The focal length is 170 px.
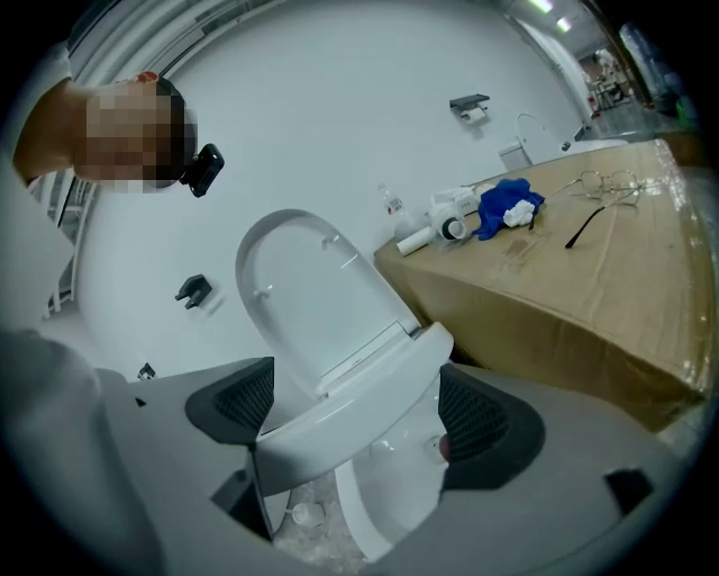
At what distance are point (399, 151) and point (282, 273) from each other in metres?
0.708

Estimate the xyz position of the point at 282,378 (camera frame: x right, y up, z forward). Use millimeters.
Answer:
(-416, -536, 830)

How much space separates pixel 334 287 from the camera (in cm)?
48.3

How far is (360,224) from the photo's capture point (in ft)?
2.276

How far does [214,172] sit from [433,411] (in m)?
0.707

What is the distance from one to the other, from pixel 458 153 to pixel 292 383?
1501 mm

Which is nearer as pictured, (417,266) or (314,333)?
(417,266)

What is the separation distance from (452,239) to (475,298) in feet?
0.620

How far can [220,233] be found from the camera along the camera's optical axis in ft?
2.096

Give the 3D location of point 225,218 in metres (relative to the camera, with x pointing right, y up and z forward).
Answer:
(-0.595, 0.287, 0.627)

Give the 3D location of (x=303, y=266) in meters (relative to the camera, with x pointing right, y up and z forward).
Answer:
(-0.154, 0.047, 0.477)

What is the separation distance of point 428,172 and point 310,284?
70.9 cm

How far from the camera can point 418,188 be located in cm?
67.8

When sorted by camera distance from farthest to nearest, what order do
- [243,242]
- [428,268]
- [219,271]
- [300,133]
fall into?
[219,271] > [300,133] > [243,242] > [428,268]

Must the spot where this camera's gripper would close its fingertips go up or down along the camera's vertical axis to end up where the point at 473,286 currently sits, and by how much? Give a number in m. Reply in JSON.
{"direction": "up", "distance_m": 0.048}

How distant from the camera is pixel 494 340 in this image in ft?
0.605

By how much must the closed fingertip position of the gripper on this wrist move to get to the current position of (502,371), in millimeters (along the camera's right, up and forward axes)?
(232, -85, 90)

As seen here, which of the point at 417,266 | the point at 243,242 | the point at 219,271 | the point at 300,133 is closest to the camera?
the point at 417,266

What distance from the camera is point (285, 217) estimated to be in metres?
0.455

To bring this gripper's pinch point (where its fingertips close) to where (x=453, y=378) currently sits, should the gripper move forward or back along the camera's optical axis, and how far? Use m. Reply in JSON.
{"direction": "back", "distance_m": 0.043}

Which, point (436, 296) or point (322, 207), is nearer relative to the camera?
point (436, 296)

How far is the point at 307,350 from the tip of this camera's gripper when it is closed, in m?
0.434

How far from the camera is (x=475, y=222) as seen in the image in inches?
13.22

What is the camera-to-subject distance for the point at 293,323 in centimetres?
48.0

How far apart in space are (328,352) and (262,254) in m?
0.356

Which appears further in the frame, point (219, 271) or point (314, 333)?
point (219, 271)

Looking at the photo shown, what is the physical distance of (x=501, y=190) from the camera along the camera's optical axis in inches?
9.16
